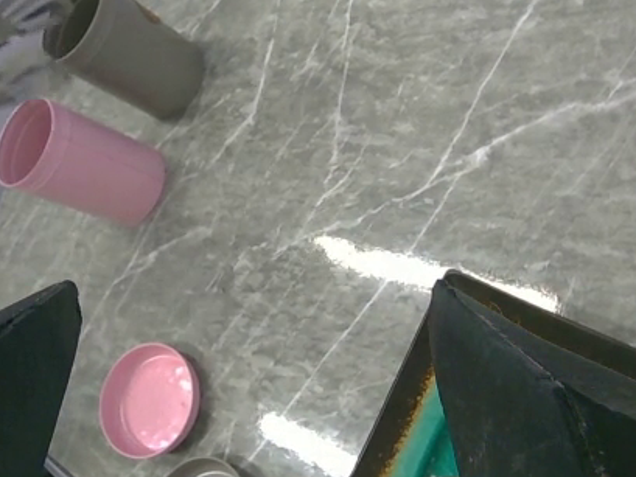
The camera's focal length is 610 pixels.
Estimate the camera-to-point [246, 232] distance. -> 624 mm
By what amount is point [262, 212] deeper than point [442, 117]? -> 85 mm
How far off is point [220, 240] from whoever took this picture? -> 641 mm
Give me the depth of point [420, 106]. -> 550 mm
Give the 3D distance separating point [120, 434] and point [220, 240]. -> 222 mm
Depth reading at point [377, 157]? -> 561 mm
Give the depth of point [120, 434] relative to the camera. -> 612 mm
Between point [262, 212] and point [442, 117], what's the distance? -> 201 mm
